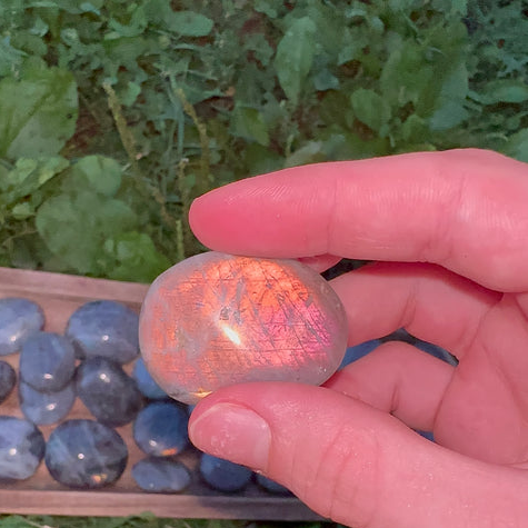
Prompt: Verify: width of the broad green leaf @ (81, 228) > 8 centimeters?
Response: nope

